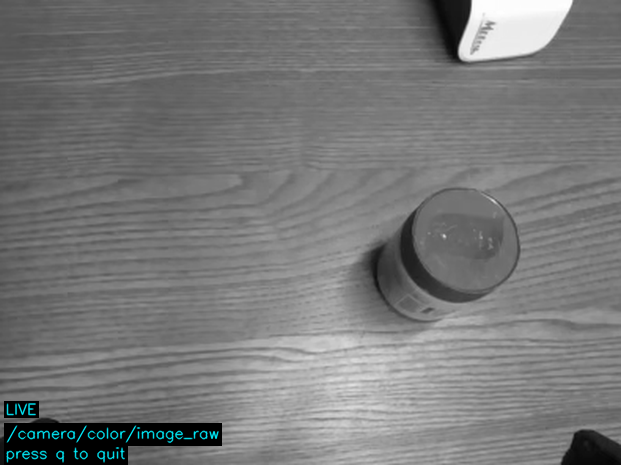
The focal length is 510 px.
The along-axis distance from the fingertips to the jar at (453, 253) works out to 7.5 in.
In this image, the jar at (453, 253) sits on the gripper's right.
